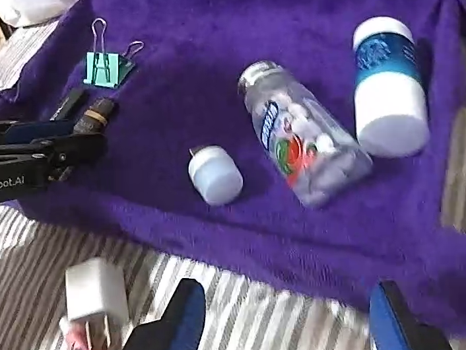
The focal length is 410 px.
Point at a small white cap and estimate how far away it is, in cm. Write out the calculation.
Position in the image: (216, 174)
Edges: (200, 149), (230, 202)
Size in pixels = √((230 - 200)² + (202 - 149)²) = 61 px
True size ≈ 3.1 cm
Depth = focal length · true size / size in pixels = 410 · 3.1 / 61 = 20.8 cm
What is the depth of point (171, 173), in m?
0.23
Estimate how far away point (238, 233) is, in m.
0.16
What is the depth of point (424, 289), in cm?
14.0
